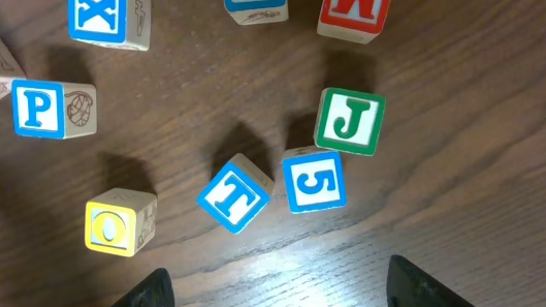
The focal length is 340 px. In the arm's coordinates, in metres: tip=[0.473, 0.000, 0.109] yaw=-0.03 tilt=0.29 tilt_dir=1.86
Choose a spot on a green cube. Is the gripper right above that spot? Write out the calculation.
Green cube: pixel (350, 117)
Where the gripper would land: (285, 210)
Gap right in the image ≈ 0.032 m
Gap up in the image ≈ 0.049 m
Image right, in the arm's axes = (cos(yaw), sin(yaw)) = (cos(-0.03), sin(-0.03)) = (1.000, -0.030)
Image up, in the arm's axes = (-sin(yaw), cos(yaw)) = (0.030, 1.000)
Move = gap right × image right + gap up × image up = 0.032 × (1.000, -0.030) + 0.049 × (0.030, 1.000) = (0.033, 0.048) m
Target = tip + move = (0.473, 0.000) + (0.033, 0.048) = (0.506, 0.048) m
Distance to move = √(0.033² + 0.048²) = 0.058 m
Lined up (within 0.02 m)? 0.058 ≥ 0.02, so no
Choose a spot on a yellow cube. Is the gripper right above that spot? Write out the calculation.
Yellow cube: pixel (121, 212)
Where the gripper would land: (285, 210)
Gap right in the image ≈ -0.092 m
Gap up in the image ≈ -0.005 m
Image right, in the arm's axes = (cos(yaw), sin(yaw)) = (cos(-0.03), sin(-0.03)) = (1.000, -0.030)
Image up, in the arm's axes = (-sin(yaw), cos(yaw)) = (0.030, 1.000)
Move = gap right × image right + gap up × image up = -0.092 × (1.000, -0.030) + (-0.005) × (0.030, 1.000) = (-0.092, -0.002) m
Target = tip + move = (0.473, 0.000) + (-0.092, -0.002) = (0.381, -0.002) m
Distance to move = √((-0.092)² + (-0.002)²) = 0.092 m
Lined up (within 0.02 m)? 0.092 ≥ 0.02, so no
